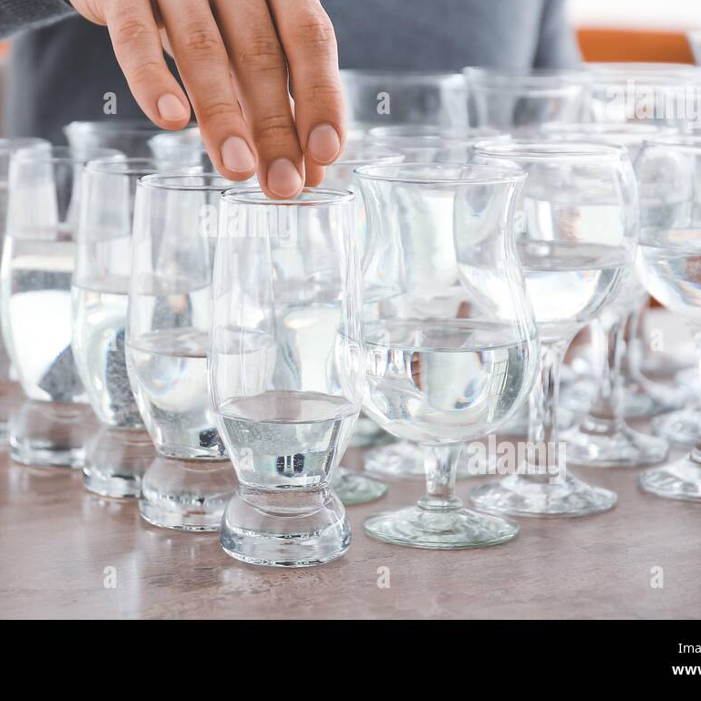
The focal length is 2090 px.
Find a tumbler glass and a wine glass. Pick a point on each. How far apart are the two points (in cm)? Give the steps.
Tumbler glass: at (284, 369), depth ~ 79.0 cm
Wine glass: at (445, 334), depth ~ 80.9 cm
Offset in the image plane ~ 6.4 cm
Depth offset = 80.9 - 79.0 = 1.9 cm
Total distance = sqrt(offset in the image plane**2 + depth offset**2) = sqrt(6.4**2 + 1.9**2) = 6.7 cm
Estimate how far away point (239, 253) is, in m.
0.783
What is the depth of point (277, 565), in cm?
79.8
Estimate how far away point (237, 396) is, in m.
0.789
